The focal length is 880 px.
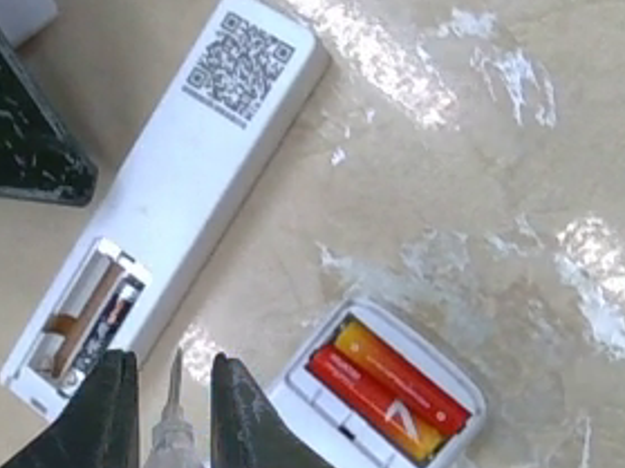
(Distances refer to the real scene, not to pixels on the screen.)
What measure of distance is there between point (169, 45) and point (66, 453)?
0.223 m

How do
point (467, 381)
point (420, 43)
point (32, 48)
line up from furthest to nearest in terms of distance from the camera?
point (32, 48) > point (420, 43) > point (467, 381)

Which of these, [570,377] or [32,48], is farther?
[32,48]

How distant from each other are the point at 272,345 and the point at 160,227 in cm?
5.2

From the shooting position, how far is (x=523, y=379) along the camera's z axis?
26.3cm

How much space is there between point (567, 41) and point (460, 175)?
4.9 centimetres

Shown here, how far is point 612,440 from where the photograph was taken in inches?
10.11

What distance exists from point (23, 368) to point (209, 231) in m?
0.077

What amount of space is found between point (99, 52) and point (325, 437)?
0.153 m

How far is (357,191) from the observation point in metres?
0.279

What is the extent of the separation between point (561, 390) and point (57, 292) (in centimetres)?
15.5

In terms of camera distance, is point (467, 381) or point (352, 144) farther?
point (352, 144)

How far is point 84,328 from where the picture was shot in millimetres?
276

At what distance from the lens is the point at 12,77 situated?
24.0 cm

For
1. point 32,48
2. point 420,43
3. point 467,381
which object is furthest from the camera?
point 32,48

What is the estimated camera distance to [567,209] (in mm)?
265

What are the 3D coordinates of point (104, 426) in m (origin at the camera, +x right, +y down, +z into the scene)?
(-0.025, 0.023, 0.104)

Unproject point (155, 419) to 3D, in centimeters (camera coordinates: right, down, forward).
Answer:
(-5.2, 6.2, 28.7)

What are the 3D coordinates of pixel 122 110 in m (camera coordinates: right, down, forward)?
(-0.066, -0.042, 0.300)

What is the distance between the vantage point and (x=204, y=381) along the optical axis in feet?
0.934

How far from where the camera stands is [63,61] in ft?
1.007

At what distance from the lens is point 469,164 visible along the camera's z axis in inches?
10.72
